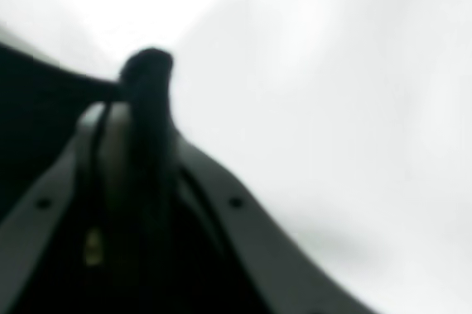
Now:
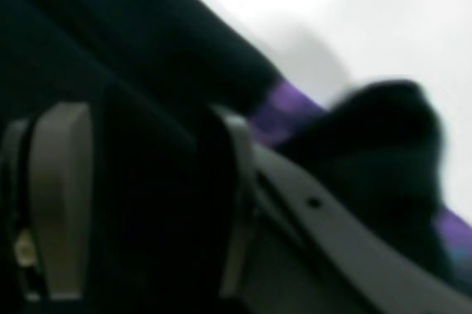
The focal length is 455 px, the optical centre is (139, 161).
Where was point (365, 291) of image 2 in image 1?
on the gripper
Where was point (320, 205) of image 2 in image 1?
on the gripper
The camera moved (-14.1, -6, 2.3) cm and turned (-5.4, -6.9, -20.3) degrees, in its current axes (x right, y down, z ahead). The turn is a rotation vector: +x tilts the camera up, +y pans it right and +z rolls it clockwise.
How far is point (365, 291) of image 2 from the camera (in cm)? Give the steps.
Match in image 1: it moves with the camera, so can't triangulate
Depth: about 6.1 cm
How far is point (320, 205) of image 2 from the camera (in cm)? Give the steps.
Match in image 1: it moves with the camera, so can't triangulate
Depth: about 8.4 cm
